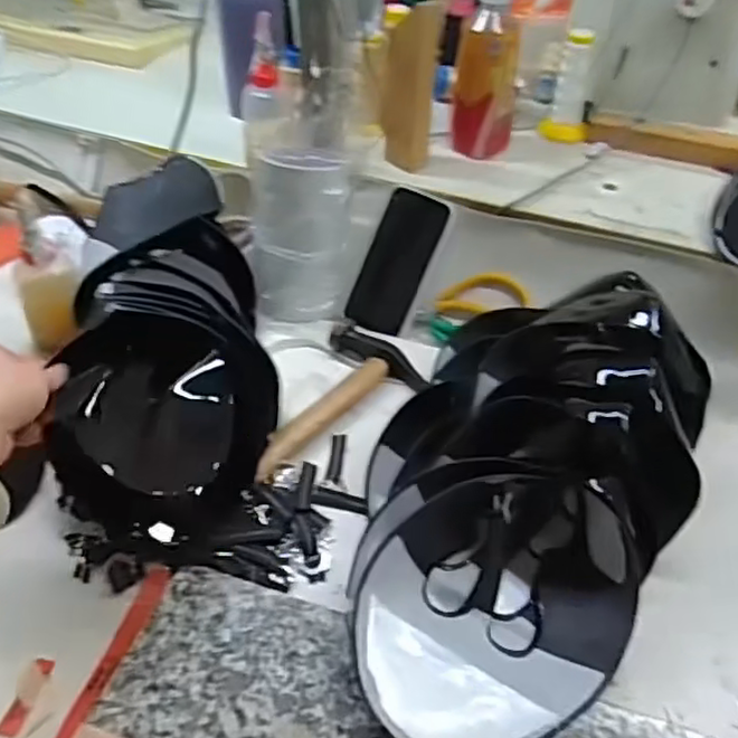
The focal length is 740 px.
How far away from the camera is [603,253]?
2.470ft

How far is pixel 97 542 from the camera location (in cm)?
57.4

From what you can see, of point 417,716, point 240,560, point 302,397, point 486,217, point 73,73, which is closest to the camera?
point 417,716

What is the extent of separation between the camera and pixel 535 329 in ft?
1.93

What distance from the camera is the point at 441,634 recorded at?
49.8 centimetres

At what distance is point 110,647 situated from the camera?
1.725 feet

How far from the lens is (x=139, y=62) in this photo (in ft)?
3.54

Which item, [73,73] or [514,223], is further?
[73,73]

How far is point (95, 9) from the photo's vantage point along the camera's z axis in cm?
117.9

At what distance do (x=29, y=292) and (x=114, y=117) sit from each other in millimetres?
468

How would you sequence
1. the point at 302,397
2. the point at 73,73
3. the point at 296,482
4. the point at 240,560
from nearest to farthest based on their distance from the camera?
the point at 240,560 → the point at 296,482 → the point at 302,397 → the point at 73,73

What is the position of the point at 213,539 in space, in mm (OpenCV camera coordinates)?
(-120, 131, 569)

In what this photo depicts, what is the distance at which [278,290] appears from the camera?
2.547 ft

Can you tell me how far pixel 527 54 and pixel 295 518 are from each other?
73.7cm

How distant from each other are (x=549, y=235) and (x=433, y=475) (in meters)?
0.33

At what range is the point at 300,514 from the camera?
596 mm

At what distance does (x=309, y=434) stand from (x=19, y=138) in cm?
62.3

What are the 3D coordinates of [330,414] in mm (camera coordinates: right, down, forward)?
(-35, 42, 677)

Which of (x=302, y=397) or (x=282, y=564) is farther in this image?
(x=302, y=397)

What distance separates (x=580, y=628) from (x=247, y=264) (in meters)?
0.48

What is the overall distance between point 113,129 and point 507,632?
2.948 ft

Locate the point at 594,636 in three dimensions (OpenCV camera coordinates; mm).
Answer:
(154, 183, 504)

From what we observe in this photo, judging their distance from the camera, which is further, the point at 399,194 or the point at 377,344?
the point at 399,194
